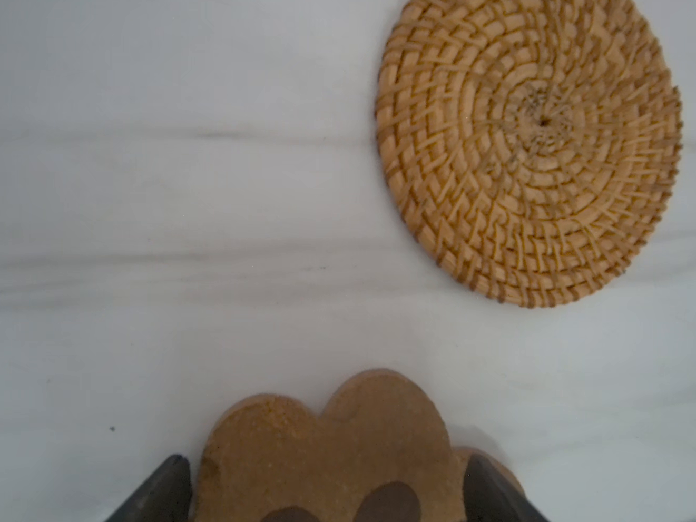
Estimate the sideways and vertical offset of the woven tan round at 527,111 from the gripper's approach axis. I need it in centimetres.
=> Right by 6.5 centimetres and up by 8.1 centimetres
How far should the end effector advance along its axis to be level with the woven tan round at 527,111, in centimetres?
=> 6.1 centimetres
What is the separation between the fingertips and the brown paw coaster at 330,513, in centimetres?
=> 1.1 centimetres
